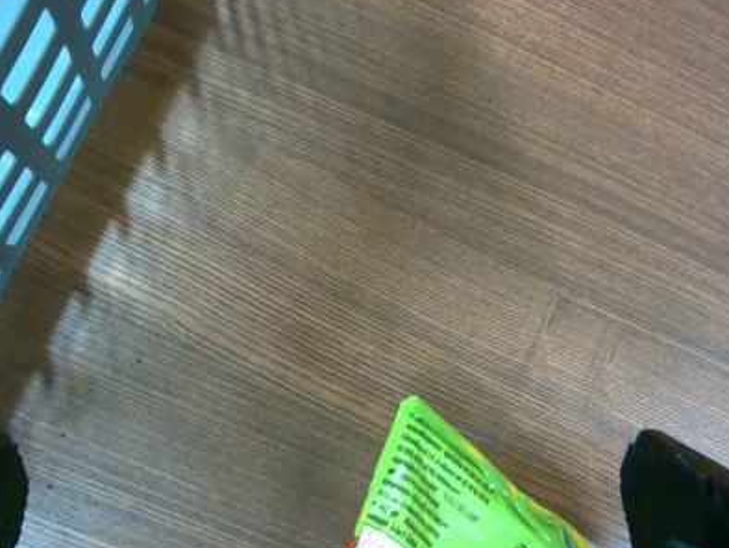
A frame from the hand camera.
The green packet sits 25.1 centimetres from the camera.
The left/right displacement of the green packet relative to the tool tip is 5.2 centimetres right.
